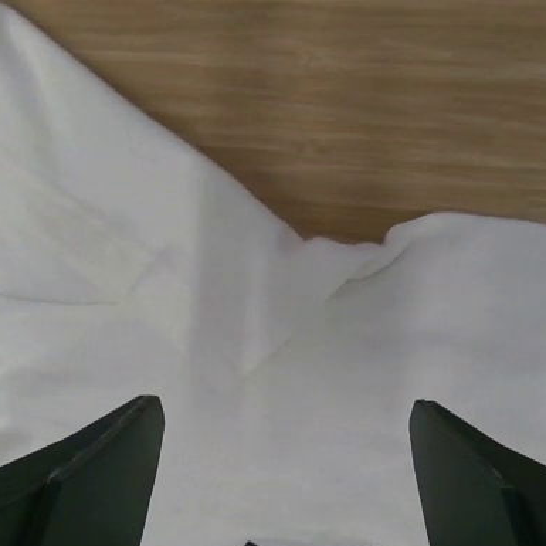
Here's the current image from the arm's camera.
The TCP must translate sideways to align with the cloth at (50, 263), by 96mm to the left.
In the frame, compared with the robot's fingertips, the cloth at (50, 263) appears higher.
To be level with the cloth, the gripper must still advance 86mm.
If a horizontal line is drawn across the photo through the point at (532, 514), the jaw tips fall above it.
